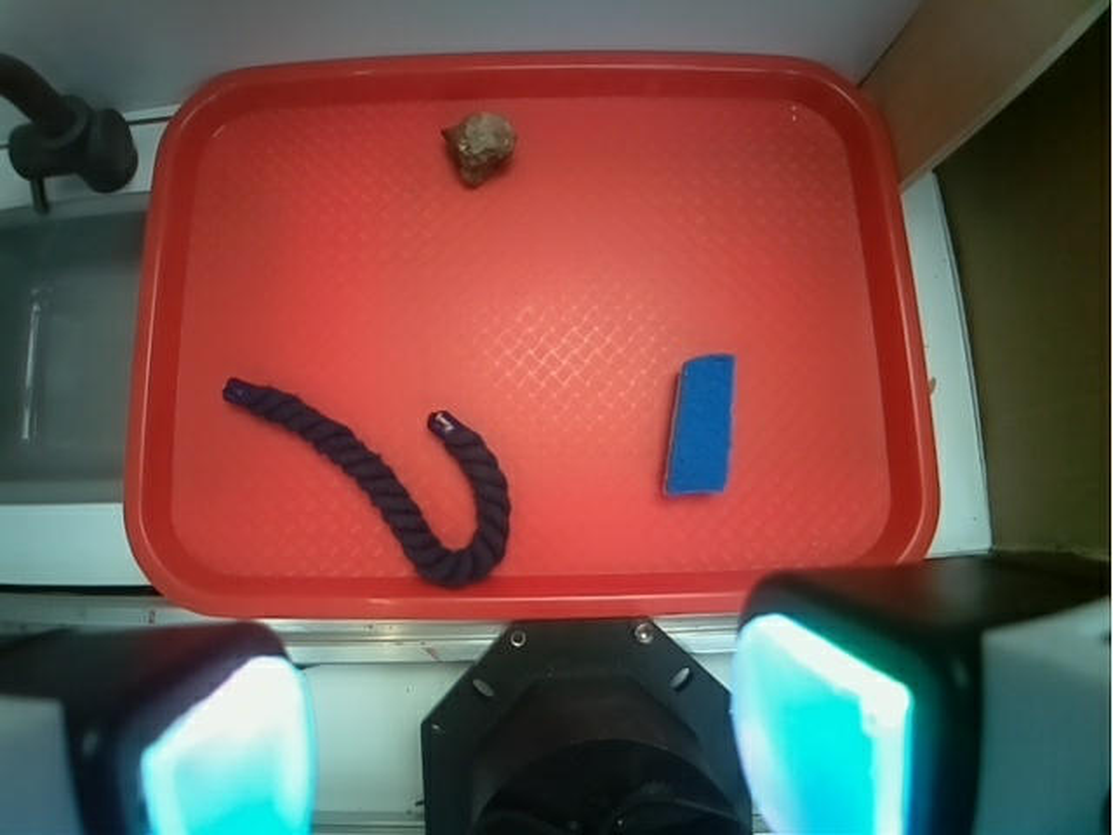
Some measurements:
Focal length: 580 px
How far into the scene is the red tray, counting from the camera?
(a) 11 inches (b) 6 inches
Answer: a
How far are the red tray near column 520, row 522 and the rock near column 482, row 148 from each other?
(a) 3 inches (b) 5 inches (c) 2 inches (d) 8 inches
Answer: d
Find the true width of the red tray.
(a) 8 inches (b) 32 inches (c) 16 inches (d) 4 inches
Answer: c
